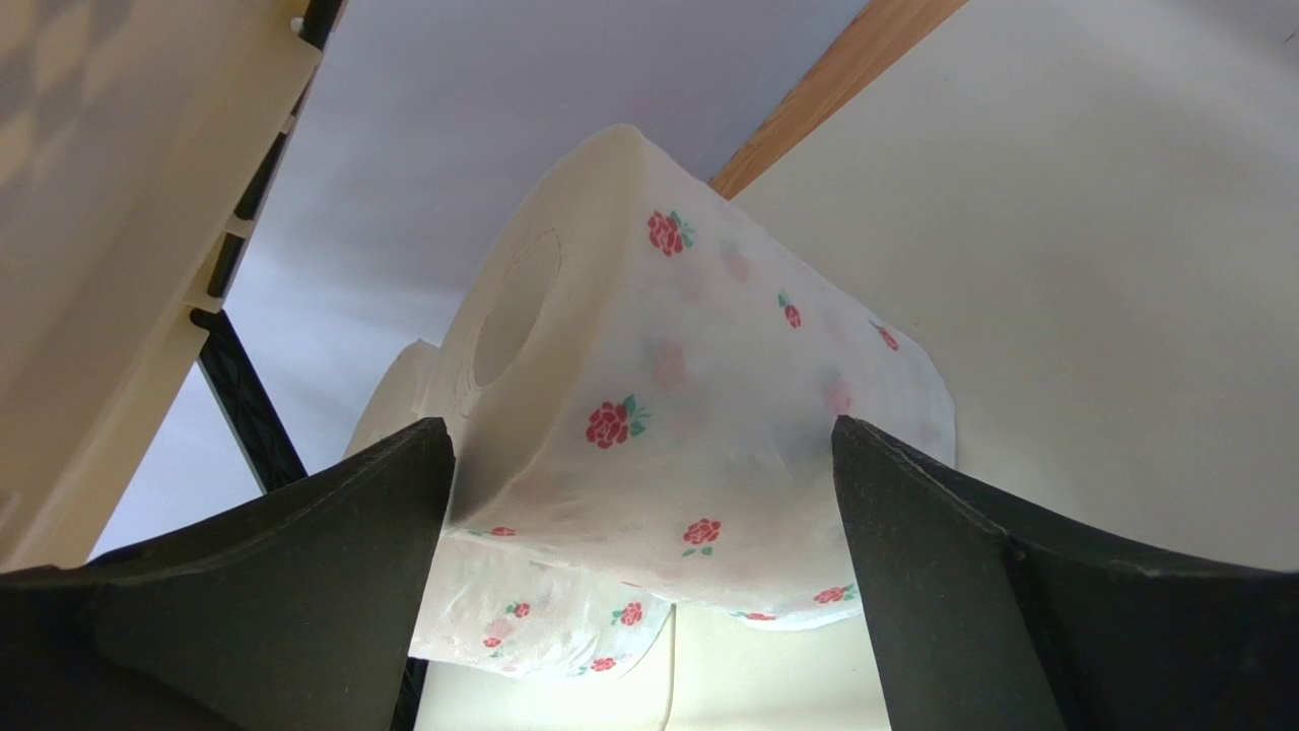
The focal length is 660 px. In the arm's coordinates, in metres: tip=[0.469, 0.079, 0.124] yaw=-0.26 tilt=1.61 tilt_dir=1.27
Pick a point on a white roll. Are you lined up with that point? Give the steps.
White roll: pixel (661, 358)
Spot straight below the gripper: (638, 438)
Offset right in the image ≈ 0.030 m
Offset up in the image ≈ -0.007 m (measured in the arm's xy plane; from this camera angle, the point appears above the landing spot)
Image right, in the arm's axes = (cos(yaw), sin(yaw)) = (cos(-0.26), sin(-0.26)) = (0.966, -0.257)
Image up, in the arm's axes = (-sin(yaw), cos(yaw)) = (0.257, 0.966)
Move = offset right × image right + offset up × image up = 0.030 × (0.966, -0.257) + (-0.007) × (0.257, 0.966) = (0.027, -0.014) m
New position = tip + move = (0.469, 0.079) + (0.027, -0.014) = (0.496, 0.065) m
Length of the move = √(0.027² + (-0.014)²) = 0.030 m
Lined up (within 0.02 m)? 0.030 ≥ 0.02, so no
